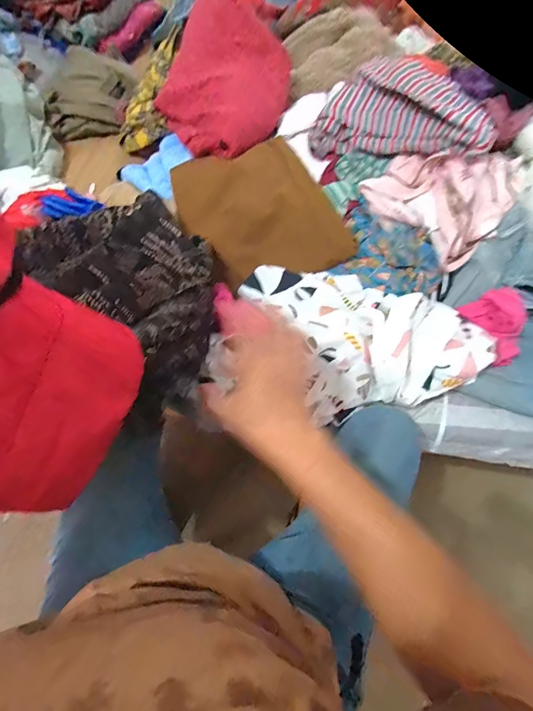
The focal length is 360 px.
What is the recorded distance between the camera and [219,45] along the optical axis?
2.255ft

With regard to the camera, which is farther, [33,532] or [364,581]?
[33,532]

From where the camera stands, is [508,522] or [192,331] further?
[508,522]

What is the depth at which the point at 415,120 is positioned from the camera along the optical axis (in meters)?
0.608

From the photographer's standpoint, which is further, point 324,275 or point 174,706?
point 324,275

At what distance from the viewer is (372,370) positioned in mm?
564

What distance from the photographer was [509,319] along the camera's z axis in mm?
581

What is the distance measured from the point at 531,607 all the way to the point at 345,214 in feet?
3.041

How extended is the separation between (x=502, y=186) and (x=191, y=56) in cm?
60.4

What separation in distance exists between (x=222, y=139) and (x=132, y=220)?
255mm

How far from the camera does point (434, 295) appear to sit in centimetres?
59.3

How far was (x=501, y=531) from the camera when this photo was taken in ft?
2.818

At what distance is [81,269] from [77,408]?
0.255 meters

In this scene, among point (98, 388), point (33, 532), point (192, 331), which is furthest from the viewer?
point (33, 532)

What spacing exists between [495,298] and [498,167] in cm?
21.2

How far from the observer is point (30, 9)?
37.64 inches

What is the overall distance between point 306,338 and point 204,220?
311mm

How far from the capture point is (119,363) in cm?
37.6

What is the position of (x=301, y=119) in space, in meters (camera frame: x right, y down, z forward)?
(0.074, -0.500, 0.763)

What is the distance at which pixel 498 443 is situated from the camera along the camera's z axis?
610 millimetres

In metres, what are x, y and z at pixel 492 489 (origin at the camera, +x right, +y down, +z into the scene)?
(0.560, 0.333, 0.892)

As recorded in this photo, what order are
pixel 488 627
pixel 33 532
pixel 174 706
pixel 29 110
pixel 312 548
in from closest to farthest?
1. pixel 174 706
2. pixel 488 627
3. pixel 312 548
4. pixel 29 110
5. pixel 33 532

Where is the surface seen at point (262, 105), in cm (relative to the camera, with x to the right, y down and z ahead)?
(-0.9, -51.0, 73.3)
